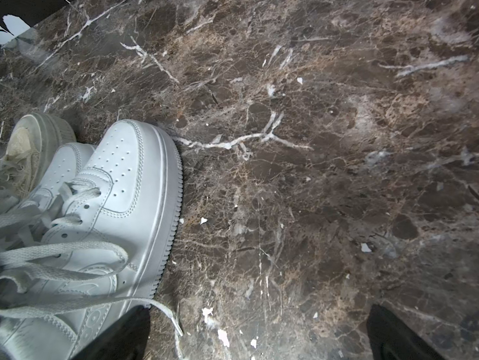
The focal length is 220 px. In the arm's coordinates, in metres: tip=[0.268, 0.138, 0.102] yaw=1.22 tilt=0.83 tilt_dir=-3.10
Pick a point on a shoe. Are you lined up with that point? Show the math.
Shoe: at (91, 270)
Where the gripper would land if lowered vertically: (302, 288)
Offset right in the picture: about -0.162 m
Offset up in the picture: about 0.011 m
Picture right, in the arm's axes = (cos(yaw), sin(yaw)) = (cos(1.22), sin(1.22)) = (0.344, 0.939)
Picture up, in the arm's axes = (-sin(yaw), cos(yaw)) = (-0.939, 0.344)
Move = offset right * picture right + offset up * picture up = -0.162 * (0.344, 0.939) + 0.011 * (-0.939, 0.344) = (-0.066, -0.148) m
Goal = tip + move = (0.268, 0.138) + (-0.066, -0.148) = (0.202, -0.010) m
Length of the move = sqrt((-0.066)^2 + (-0.148)^2) = 0.162 m
Lined up (within 0.02 m)? 0.162 >= 0.02, so no
